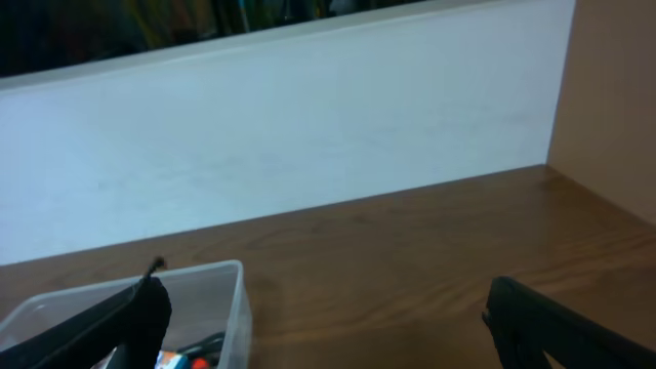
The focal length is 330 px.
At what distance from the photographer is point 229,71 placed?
23.76 inches

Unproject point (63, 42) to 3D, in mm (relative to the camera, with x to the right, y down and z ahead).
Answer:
(-1100, -589, 1383)

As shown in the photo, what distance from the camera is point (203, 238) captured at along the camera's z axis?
2.352ft

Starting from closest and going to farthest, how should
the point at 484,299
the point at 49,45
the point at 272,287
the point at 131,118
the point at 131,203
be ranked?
the point at 484,299 → the point at 272,287 → the point at 131,118 → the point at 131,203 → the point at 49,45

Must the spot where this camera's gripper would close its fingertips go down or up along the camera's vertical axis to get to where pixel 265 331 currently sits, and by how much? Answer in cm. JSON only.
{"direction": "down", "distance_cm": 17.8}

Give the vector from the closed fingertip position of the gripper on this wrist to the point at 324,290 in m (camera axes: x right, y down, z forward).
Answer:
(-0.001, 0.136, 0.432)

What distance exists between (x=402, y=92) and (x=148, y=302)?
643 millimetres

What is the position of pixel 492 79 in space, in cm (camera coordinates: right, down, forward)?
(33.9, -21.0, 67.0)

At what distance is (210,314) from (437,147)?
0.548 m

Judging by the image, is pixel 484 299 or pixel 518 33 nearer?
pixel 484 299

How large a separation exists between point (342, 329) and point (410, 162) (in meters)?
0.406

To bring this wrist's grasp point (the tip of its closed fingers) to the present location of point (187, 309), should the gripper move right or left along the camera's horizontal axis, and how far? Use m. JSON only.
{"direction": "left", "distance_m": 0.205}

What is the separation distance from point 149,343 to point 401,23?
639mm

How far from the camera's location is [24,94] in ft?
1.917

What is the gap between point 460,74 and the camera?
2.157 feet

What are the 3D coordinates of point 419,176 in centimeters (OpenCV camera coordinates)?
(21.4, -1.4, 75.3)

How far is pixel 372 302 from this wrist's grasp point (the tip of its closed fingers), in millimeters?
424

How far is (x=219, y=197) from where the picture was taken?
71.9cm

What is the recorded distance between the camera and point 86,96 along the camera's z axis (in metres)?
0.596

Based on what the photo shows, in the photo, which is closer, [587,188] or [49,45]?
[587,188]

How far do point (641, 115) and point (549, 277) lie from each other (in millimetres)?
316

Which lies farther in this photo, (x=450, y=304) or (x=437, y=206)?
(x=437, y=206)

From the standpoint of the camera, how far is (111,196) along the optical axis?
0.689 m

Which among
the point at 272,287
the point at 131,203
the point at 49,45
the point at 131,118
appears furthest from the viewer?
the point at 49,45

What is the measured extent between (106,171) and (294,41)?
0.455 metres

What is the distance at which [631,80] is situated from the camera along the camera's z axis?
1.781ft

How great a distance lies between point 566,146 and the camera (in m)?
0.704
